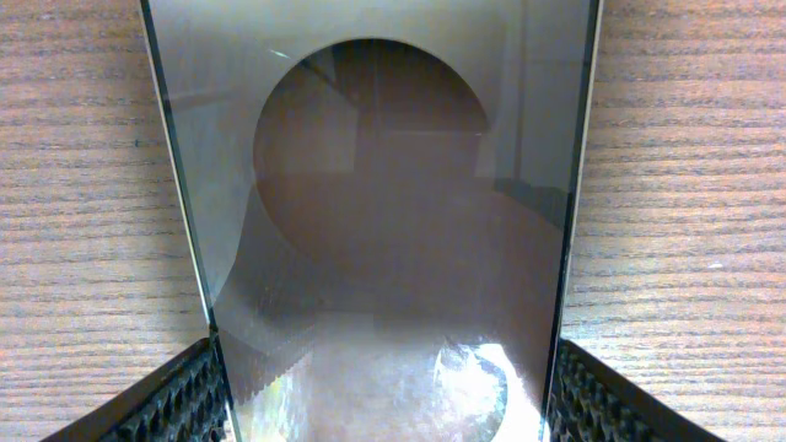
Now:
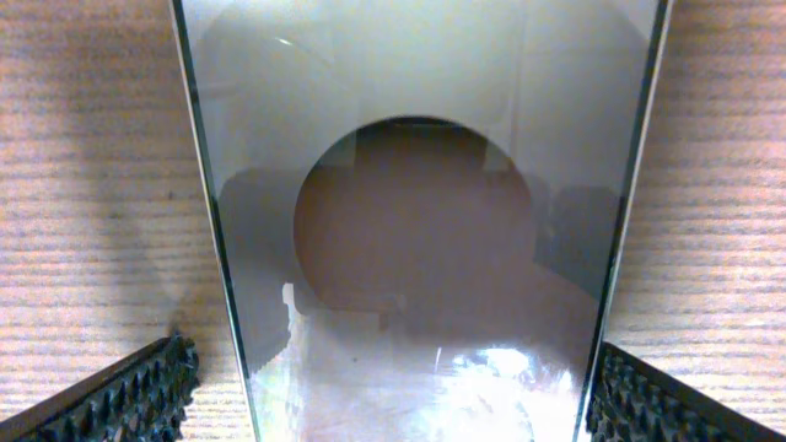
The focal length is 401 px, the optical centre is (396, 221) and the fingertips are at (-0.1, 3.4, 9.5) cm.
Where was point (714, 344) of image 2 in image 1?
[678, 288]
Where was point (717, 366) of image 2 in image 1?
[682, 311]
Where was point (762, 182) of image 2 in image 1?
[714, 121]
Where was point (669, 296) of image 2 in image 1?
[633, 240]
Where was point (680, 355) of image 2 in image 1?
[647, 300]
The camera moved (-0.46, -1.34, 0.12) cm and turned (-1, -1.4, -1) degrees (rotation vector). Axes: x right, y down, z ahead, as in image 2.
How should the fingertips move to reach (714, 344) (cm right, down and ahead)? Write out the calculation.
Same point in image 1: (678, 288)
Lens distortion: small
Without the rotation = (678, 288) rotated by (1, 1.4, 1) degrees = (691, 287)
Parallax in y = 287 - 344 = -57 px
Pixels from centre = 287 - 221 = 66 px
Depth = (focal length * move down - pixels from centre * move ahead) / parallax = (401 * (-1.34) - 66 * 0.12) / (-57) = (-537.34 - 7.92) / (-57) = -545.26 / (-57) = 9.6 cm
Right of the camera = (x - centre x) * depth / focal length = (714 - 396) * 9.6 / 401 = 7.6 cm
Down from the camera = (y - centre y) * depth / focal length = (344 - 221) * 9.6 / 401 = 2.9 cm
Offset = (right, down, depth) - fingertips = (7.6, 2.9, 9.6) - (-0.1, 3.4, 9.5) = (7.7, -0.5, 0.1) cm
Between the fingers? no
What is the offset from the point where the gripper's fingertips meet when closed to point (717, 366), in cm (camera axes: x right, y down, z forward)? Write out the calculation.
Same point in image 1: (682, 311)
Lens distortion: small
Without the rotation = (682, 311) rotated by (1, 1.4, 1) degrees = (694, 310)
Parallax in y = 310 - 366 = -56 px
Pixels from centre = 310 - 221 = 89 px
Depth = (focal length * move down - pixels from centre * move ahead) / parallax = (401 * (-1.34) - 89 * 0.12) / (-56) = (-537.34 - 10.68) / (-56) = -548.02 / (-56) = 9.8 cm
Right of the camera ≈ 8.0 cm
Down from the camera ≈ 3.6 cm
Offset = (right, down, depth) - fingertips = (8.0, 3.6, 9.8) - (-0.1, 3.4, 9.5) = (8.1, 0.2, 0.3) cm
Between the fingers? no
